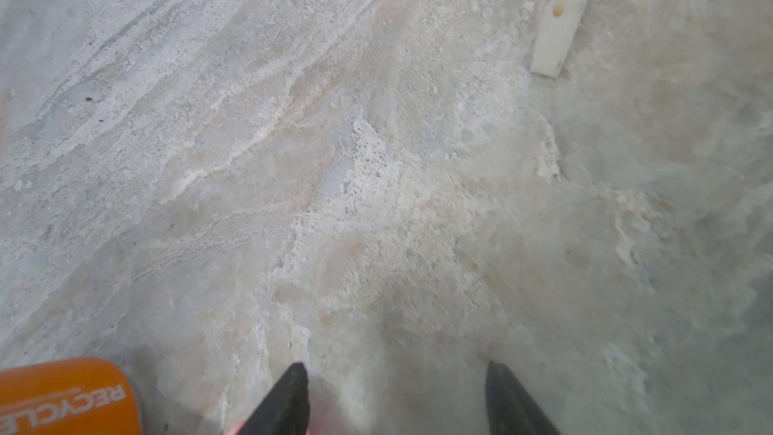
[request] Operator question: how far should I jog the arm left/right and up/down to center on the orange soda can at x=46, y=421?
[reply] 111mm left, 22mm down
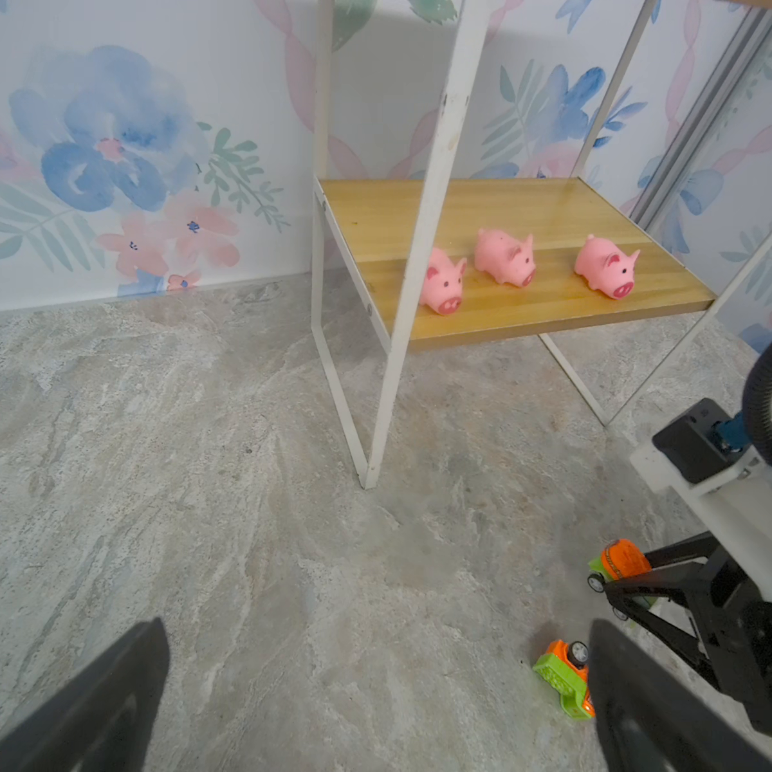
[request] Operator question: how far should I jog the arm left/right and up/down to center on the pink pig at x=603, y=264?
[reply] 173mm right, 26mm up
